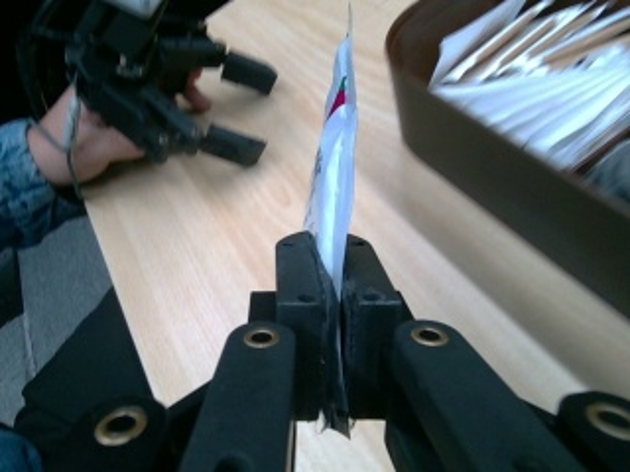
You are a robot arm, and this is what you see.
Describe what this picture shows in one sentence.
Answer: A black gripper holds a thin white packet upright over a light wooden table, with a dark container full of thin, mostly white items on the right and a person's hand with another black gripper device at the upper left.
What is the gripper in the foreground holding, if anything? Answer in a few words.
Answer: A thin white packet
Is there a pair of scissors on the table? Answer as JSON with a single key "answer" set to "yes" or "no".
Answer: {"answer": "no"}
Estimate depth: point x=394, y=258. Tell me briefly.
Answer: The camera is 23.4 cm from point x=394, y=258.
How much distance lies between point x=302, y=73 and the packet at pixel x=333, y=185, point to point? Tell me briefly.
Answer: Estimated: 27.5 cm.
Quick one: depth of the packet at pixel x=333, y=185? Tell me briefly.
Answer: Depth: 9.4 cm.
